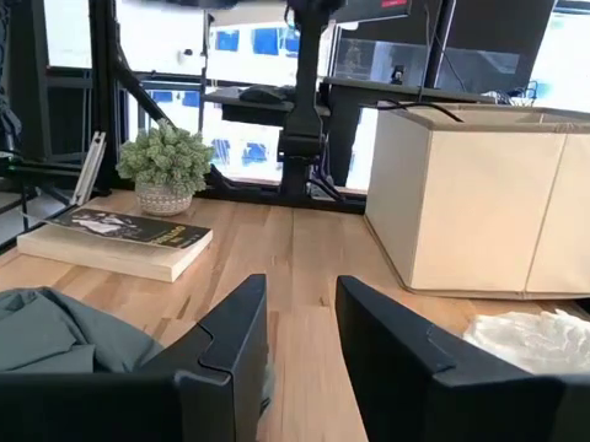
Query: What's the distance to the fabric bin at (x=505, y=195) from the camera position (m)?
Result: 0.414m.
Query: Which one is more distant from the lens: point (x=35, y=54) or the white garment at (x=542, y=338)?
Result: Point (x=35, y=54).
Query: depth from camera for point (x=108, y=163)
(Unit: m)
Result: 0.744m.
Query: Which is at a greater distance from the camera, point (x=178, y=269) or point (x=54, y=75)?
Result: Point (x=54, y=75).
